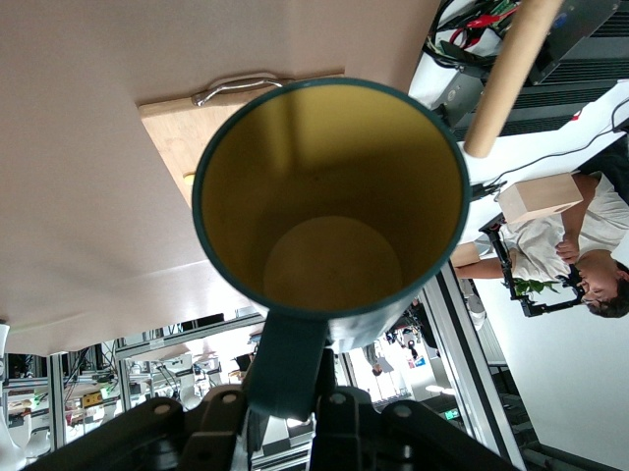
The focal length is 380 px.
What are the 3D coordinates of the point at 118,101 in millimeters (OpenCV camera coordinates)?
(-211, -146, 400)

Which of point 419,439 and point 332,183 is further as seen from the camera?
point 332,183

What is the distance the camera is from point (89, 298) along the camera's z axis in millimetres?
1002

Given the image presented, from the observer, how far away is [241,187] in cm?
14.8

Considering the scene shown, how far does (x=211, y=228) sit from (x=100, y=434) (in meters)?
0.065

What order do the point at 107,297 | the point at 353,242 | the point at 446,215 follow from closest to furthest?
the point at 446,215 < the point at 353,242 < the point at 107,297

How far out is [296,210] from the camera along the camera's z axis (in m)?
0.190

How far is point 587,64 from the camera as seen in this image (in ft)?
1.617

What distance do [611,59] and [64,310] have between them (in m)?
1.280

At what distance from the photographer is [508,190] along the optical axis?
44.01 inches

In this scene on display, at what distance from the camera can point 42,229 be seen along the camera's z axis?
60.0 cm

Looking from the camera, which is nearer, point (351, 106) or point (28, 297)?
point (351, 106)

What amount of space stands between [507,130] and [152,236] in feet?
2.187

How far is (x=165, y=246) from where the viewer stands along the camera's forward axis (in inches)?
31.83

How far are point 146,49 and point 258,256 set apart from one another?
28.3 cm

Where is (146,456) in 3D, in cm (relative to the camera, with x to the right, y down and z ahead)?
(-4.8, 6.1, 10.5)

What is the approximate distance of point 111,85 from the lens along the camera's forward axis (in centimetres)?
38.0

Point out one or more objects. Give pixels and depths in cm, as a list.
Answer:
- round post (512,74): 10.9 cm
- cup (329,201): 19.1 cm
